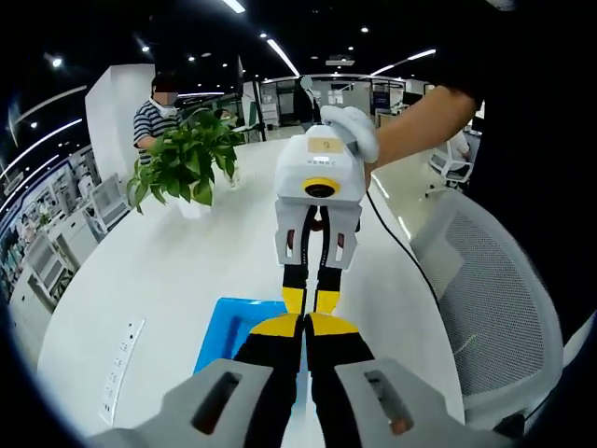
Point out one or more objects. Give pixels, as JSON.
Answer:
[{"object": "chair", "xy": [504, 299]}]

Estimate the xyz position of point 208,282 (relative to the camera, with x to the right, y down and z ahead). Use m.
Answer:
(-0.200, 0.122, 0.373)

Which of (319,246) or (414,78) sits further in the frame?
(414,78)

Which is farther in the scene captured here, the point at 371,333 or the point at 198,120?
the point at 198,120

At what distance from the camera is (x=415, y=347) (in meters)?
0.222

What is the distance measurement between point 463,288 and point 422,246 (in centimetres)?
15.0

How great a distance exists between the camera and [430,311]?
269 mm

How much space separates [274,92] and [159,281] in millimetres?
6538

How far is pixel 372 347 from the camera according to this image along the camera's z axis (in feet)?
0.788

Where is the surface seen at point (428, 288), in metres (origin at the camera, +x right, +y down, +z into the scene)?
(0.239, 0.122, 0.307)

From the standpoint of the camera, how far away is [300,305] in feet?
0.569

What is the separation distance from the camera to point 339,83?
492.4cm

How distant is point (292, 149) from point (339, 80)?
656.9 cm

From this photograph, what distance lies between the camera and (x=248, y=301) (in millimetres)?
277

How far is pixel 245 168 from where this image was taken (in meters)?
0.988

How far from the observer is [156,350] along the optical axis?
0.229 m

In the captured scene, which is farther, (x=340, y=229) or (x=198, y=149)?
(x=198, y=149)

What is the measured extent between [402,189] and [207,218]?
2589mm
